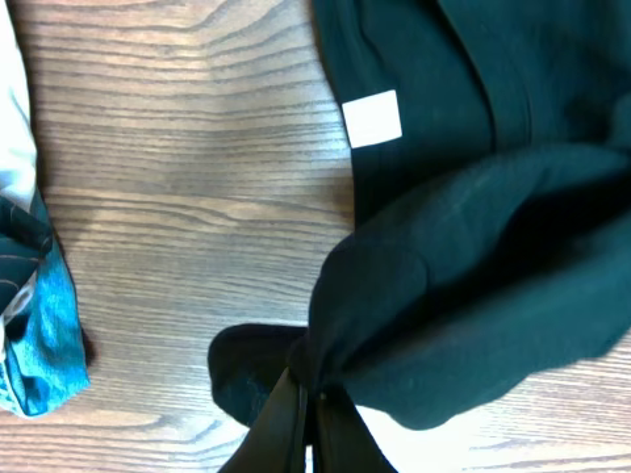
<question>depth of pixel x=191, y=87
(in metres) Leave out the unit.</question>
<answer>0.251</answer>
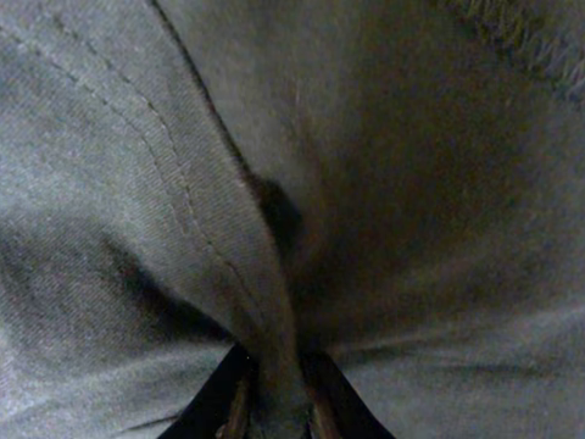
<question>depth of pixel x=355, y=138
(in metres) Leave out the unit.</question>
<answer>0.075</answer>
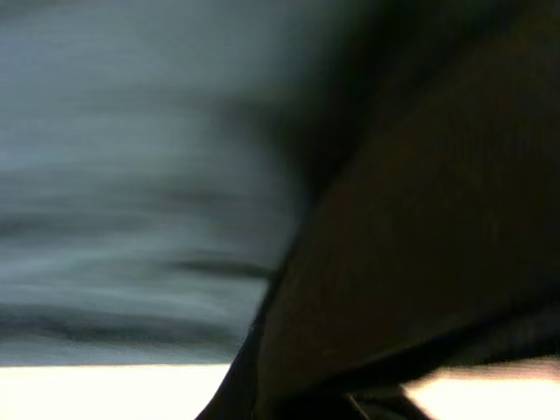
<question>depth of pixel x=179, y=156
(in metres) Leave out the unit.</question>
<answer>0.148</answer>
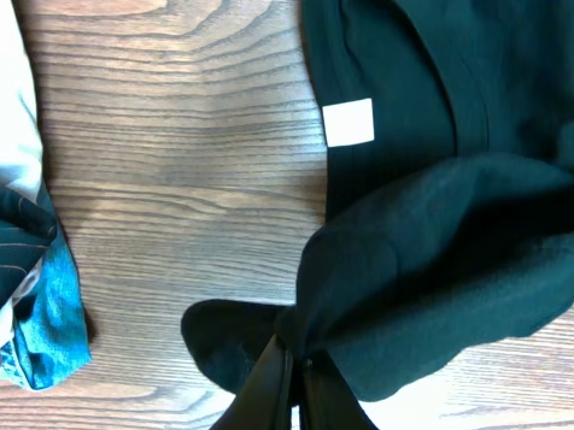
<question>depth of pixel x=542, y=398
(in metres) Leave out the unit.</question>
<answer>0.300</answer>
